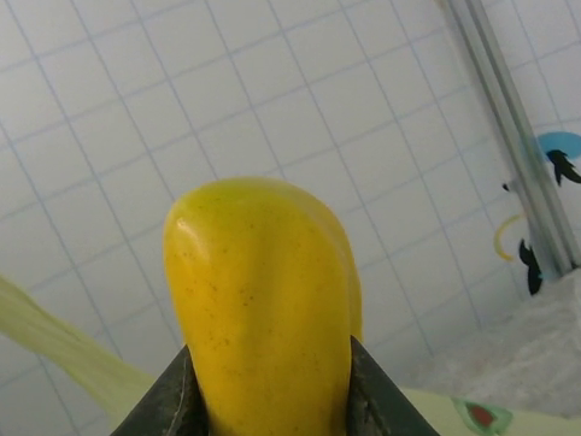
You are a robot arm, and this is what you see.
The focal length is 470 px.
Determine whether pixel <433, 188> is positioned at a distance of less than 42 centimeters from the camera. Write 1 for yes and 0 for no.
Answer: 0
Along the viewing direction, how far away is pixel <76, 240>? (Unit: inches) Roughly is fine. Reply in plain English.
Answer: Along the camera's viewing axis, pixel <76, 240> is 21 inches out.
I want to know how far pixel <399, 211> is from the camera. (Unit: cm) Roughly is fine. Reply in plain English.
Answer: Pixel <399, 211> has a depth from the camera of 64 centimeters.
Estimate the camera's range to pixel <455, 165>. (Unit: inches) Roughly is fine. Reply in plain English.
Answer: From the lens, pixel <455, 165> is about 26 inches away.
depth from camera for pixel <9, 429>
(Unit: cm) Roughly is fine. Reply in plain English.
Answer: Along the camera's viewing axis, pixel <9, 429> is 51 centimeters out.
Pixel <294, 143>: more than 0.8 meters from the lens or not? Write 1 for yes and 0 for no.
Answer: 0
